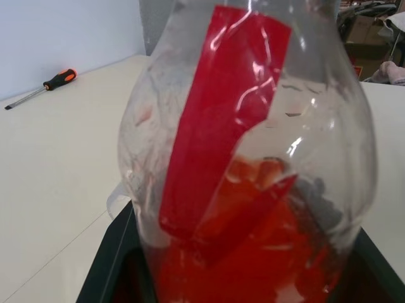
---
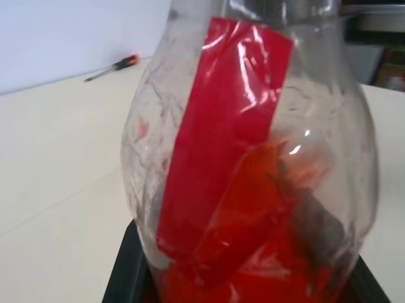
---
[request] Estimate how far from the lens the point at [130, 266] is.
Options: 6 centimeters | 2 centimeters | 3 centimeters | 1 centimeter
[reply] 6 centimeters
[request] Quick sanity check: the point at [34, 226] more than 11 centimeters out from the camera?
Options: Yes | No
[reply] Yes
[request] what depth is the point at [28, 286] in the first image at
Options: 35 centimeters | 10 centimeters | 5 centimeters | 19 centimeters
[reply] 19 centimeters
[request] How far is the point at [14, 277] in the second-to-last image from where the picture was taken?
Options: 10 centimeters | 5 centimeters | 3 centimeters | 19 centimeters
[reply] 19 centimeters
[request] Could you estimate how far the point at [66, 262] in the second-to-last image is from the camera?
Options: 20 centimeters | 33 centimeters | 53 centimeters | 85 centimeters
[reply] 20 centimeters
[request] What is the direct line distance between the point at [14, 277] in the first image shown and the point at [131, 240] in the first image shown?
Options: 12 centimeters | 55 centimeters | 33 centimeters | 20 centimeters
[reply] 20 centimeters
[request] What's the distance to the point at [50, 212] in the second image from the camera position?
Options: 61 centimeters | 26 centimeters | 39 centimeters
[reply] 26 centimeters
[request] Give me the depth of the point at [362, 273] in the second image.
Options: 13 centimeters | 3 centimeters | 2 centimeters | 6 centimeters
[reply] 6 centimeters
